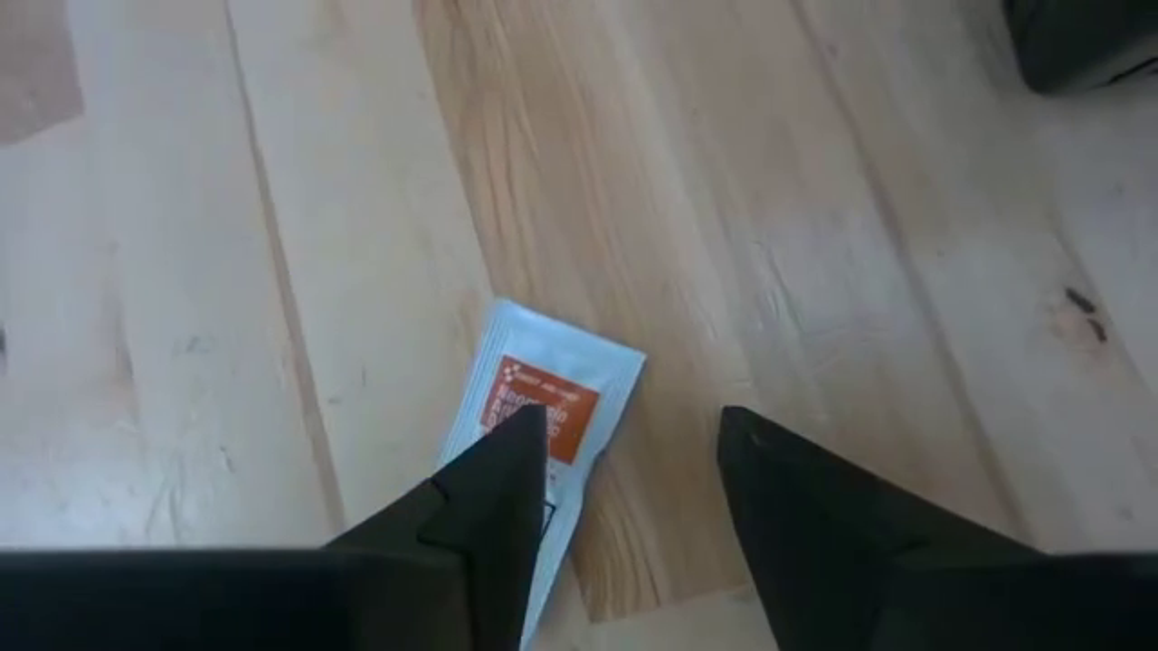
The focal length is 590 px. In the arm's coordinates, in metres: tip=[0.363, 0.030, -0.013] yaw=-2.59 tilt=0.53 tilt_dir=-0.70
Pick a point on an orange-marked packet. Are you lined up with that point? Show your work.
Orange-marked packet: pixel (572, 418)
Spot straight below the gripper: (638, 428)
Gap right in the image ≈ -0.013 m
Gap up in the image ≈ 0.002 m
Image right, in the arm's axes = (cos(yaw), sin(yaw)) = (cos(-2.59), sin(-2.59)) = (-0.852, -0.524)
Image up, in the arm's axes = (-sin(yaw), cos(yaw)) = (0.524, -0.852)
Move = gap right × image right + gap up × image up = -0.013 × (-0.852, -0.524) + 0.002 × (0.524, -0.852) = (0.012, 0.005) m
Target = tip + move = (0.363, 0.030) + (0.012, 0.005) = (0.375, 0.035) m
Length of the move = √(0.012² + 0.005²) = 0.013 m
Lined up (within 0.02 m)? 0.013 < 0.02, so yes
